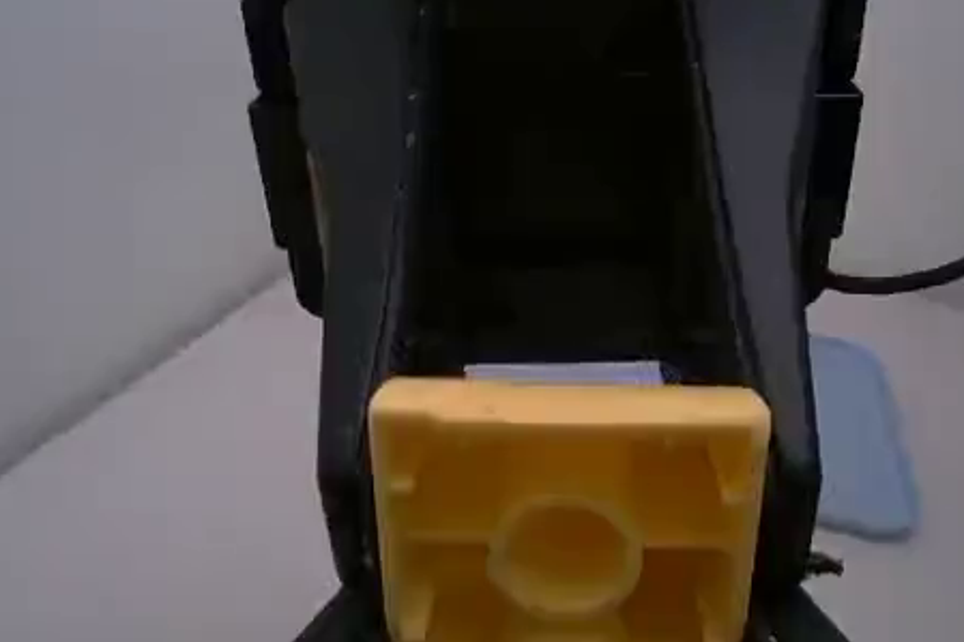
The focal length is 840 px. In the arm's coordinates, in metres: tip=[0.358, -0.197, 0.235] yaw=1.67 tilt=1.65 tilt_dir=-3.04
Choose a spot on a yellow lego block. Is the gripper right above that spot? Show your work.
Yellow lego block: at (572, 580)
Going straight down, the gripper lands: below the picture
Gap right in the picture ≈ -0.002 m
Gap up in the picture ≈ -0.019 m (measured in the arm's xy plane; from this camera angle, the point appears above the landing spot)
Picture right, in the arm's axes = (cos(yaw), sin(yaw)) = (cos(1.67), sin(1.67)) = (-0.099, 0.995)
Picture up, in the arm's axes = (-sin(yaw), cos(yaw)) = (-0.995, -0.099)
Move = gap right × picture right + gap up × picture up = -0.002 × (-0.099, 0.995) + (-0.019) × (-0.995, -0.099) = (0.019, 0.000) m
Target = tip + move = (0.358, -0.197) + (0.019, 0.000) = (0.377, -0.197) m
Length of the move = √(0.019² + 0.000²) = 0.019 m
Lined up (within 0.02 m)? 0.019 < 0.02, so yes
